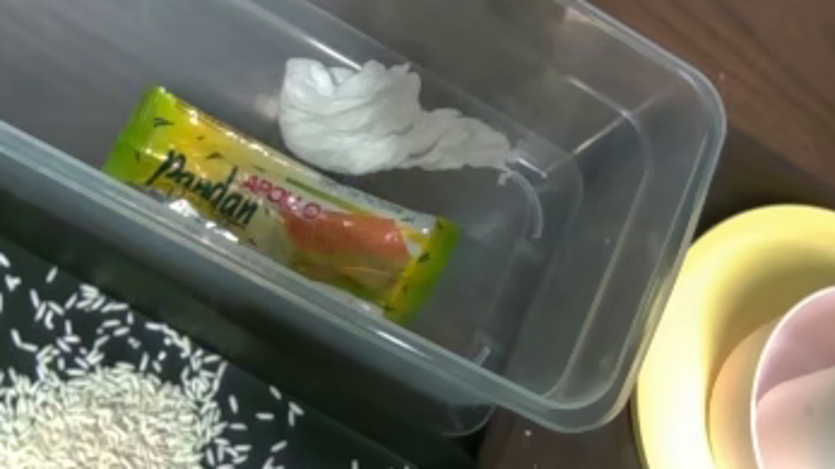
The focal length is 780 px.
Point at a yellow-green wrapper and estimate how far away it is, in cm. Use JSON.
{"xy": [366, 246], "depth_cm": 31.0}
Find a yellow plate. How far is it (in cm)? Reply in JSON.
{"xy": [778, 251], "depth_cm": 36.6}
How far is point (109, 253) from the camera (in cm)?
29.4
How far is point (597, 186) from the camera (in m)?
0.32
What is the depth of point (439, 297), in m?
0.33
